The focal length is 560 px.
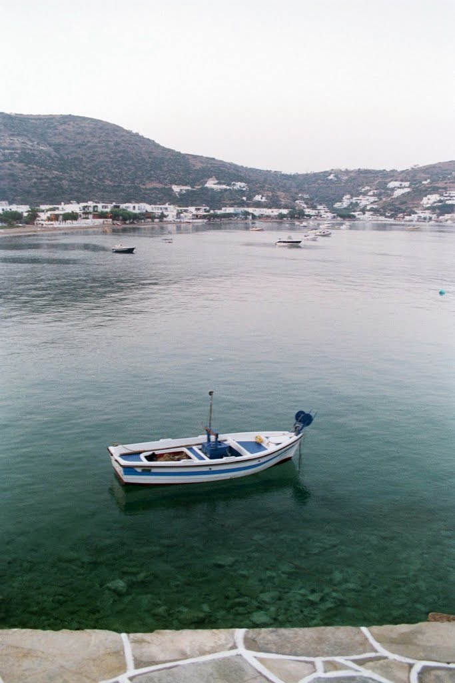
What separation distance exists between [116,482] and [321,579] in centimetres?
893

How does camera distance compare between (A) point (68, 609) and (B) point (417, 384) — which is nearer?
(A) point (68, 609)

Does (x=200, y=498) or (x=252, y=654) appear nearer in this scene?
(x=252, y=654)

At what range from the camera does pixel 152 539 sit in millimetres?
18172

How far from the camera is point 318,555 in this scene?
57.2ft

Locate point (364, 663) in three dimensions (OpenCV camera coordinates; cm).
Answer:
(294, 694, 1208)

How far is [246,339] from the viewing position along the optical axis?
44.4m

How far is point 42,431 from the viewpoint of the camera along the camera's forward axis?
83.8 feet

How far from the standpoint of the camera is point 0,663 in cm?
1184

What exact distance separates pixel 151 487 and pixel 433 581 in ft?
33.9

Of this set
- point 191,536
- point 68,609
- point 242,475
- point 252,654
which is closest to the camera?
point 252,654

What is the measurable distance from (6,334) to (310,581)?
34.8 metres

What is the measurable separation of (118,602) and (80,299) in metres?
48.5

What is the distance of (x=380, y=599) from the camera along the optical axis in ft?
51.0

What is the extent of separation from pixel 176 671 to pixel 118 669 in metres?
1.20

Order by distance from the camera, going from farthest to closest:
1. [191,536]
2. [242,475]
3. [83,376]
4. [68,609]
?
1. [83,376]
2. [242,475]
3. [191,536]
4. [68,609]

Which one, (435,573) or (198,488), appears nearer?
(435,573)

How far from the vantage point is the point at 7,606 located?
579 inches

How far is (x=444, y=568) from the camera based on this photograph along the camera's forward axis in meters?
16.9

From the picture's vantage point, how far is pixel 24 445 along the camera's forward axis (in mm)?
24188

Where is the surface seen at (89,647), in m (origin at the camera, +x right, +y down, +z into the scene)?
(-3.07, 6.80, 12.48)

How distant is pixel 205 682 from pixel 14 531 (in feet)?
30.8

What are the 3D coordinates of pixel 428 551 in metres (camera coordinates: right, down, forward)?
(6.32, 6.63, 17.69)
